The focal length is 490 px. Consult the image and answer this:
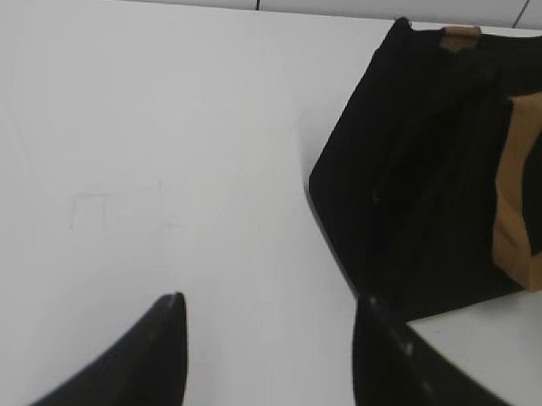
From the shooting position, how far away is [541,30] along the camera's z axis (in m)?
0.742

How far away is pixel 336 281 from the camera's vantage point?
0.420 meters

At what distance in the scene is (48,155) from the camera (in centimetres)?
48.8

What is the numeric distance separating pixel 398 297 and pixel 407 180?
99 millimetres

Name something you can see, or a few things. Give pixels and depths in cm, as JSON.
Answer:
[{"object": "bag", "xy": [420, 194], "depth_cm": 33.9}]

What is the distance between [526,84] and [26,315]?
1.236 feet

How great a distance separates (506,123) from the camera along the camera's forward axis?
0.289m

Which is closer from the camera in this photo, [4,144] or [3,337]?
[3,337]

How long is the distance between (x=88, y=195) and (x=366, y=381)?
1.321 feet

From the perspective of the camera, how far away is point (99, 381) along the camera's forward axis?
0.080 meters

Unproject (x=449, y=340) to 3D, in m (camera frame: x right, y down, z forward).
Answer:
(0.141, 0.108, 0.394)

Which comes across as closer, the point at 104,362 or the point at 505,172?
the point at 104,362

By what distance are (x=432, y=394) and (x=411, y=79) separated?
280mm

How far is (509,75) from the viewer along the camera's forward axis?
0.287 meters

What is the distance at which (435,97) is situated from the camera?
1.025 feet

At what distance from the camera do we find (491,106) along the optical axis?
0.938ft

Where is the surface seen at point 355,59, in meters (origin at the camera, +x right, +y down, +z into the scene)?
(0.111, -0.189, 0.653)

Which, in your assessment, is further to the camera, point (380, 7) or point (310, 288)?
point (380, 7)
